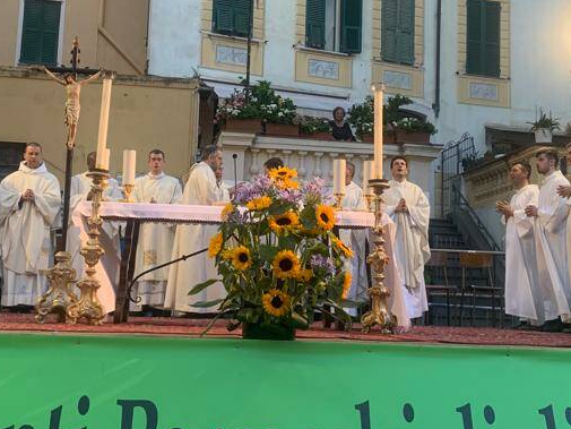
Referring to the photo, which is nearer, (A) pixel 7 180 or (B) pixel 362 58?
(A) pixel 7 180

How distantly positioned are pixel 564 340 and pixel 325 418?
377 centimetres

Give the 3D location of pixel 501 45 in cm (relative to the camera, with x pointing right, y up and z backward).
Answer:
(541, 422, -2283)

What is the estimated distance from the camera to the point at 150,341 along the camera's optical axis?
400 centimetres

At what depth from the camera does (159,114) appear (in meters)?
17.5

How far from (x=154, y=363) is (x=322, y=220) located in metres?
1.38

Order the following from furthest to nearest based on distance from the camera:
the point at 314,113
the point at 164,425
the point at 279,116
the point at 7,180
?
the point at 314,113
the point at 279,116
the point at 7,180
the point at 164,425

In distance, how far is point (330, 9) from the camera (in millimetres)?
21786

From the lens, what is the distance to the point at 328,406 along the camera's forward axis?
391cm

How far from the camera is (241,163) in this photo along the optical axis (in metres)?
16.4

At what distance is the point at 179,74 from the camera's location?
64.6 ft

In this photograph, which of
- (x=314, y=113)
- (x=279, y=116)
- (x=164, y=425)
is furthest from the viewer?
(x=314, y=113)

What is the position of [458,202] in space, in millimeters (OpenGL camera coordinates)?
(3857, 282, -20438)

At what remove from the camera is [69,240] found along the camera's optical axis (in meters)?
12.2

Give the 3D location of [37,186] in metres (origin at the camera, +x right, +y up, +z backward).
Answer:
(-3.10, 0.36, -11.43)

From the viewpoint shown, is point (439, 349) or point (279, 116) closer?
point (439, 349)

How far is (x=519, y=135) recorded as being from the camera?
2261 cm

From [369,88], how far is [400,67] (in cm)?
103

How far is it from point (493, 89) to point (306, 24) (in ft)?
16.7

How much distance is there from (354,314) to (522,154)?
29.3ft

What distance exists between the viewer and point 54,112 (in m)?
17.5

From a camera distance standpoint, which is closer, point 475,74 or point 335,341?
point 335,341

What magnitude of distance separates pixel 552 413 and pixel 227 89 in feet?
54.5
